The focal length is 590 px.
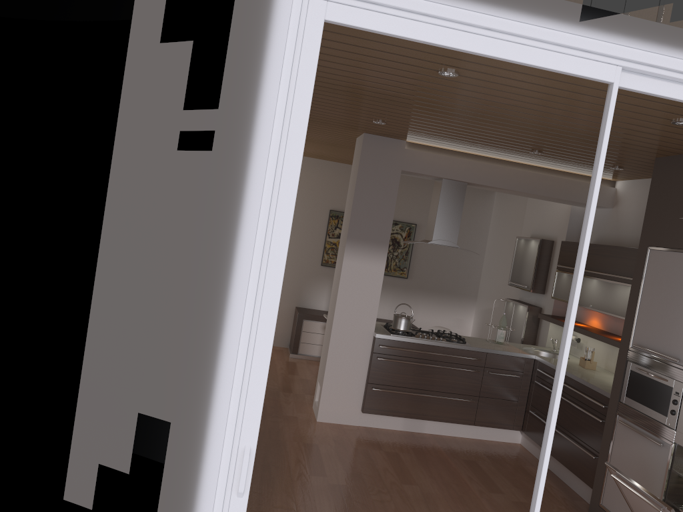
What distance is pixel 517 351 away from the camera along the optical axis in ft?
19.0

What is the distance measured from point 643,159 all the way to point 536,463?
9.21 ft

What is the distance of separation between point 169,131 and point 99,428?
954mm

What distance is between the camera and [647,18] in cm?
202

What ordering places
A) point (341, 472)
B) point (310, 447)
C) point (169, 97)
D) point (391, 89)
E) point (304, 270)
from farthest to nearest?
point (304, 270) → point (310, 447) → point (341, 472) → point (391, 89) → point (169, 97)

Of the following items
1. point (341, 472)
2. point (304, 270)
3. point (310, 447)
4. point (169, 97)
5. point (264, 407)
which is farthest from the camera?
point (304, 270)

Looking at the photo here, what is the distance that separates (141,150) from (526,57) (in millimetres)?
1300

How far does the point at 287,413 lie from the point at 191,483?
3.76m

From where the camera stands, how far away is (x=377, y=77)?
3.35 meters

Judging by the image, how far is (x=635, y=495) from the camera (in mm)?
3504

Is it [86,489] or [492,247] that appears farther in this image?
[492,247]

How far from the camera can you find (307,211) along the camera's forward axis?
27.2ft

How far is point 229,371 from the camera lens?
6.25 feet

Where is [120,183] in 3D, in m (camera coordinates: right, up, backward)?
(-0.68, 0.22, -1.81)

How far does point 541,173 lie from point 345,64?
3.14 m

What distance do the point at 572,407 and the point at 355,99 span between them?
3124 mm

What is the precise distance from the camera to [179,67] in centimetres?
181

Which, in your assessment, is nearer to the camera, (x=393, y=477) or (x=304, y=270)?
(x=393, y=477)

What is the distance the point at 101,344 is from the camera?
1.84m

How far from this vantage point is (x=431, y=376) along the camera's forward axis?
556 cm

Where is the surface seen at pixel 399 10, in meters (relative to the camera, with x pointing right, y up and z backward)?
(0.19, 0.80, -1.92)

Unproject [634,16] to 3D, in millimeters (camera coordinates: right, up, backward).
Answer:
(999, 817, -2015)
